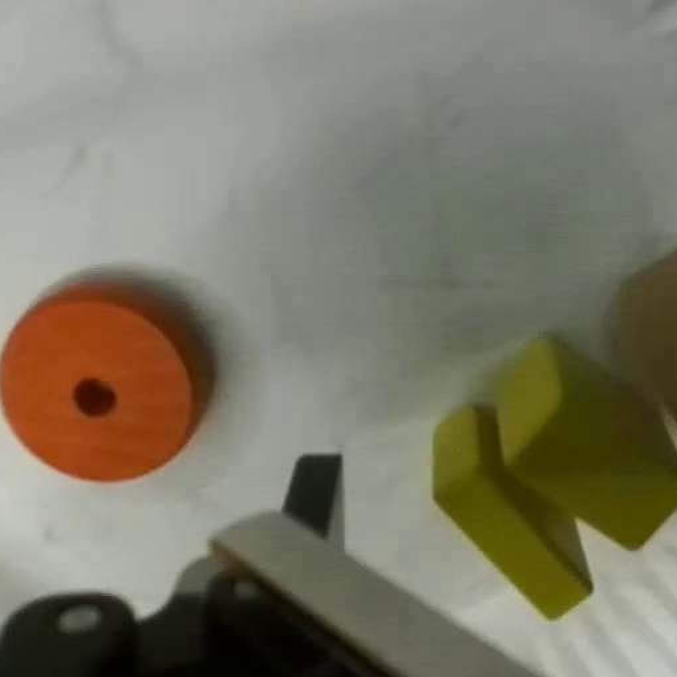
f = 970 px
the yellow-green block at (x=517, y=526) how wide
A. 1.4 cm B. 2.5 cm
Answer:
A.
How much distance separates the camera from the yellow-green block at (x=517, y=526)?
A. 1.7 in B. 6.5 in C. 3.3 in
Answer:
B.
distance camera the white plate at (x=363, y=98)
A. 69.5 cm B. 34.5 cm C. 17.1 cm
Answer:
C.
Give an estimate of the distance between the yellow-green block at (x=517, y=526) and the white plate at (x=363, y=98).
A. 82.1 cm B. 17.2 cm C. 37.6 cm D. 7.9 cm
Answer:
D.
